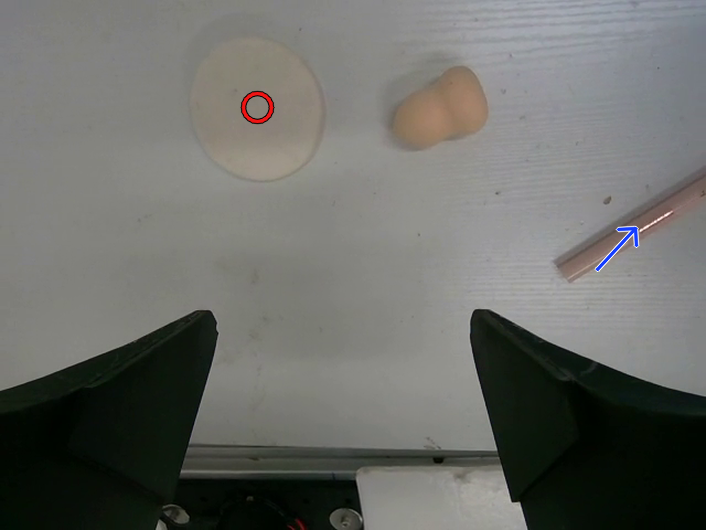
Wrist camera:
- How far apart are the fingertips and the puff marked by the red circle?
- 18.4 cm.
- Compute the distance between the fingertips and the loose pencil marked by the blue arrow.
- 23.6 cm.
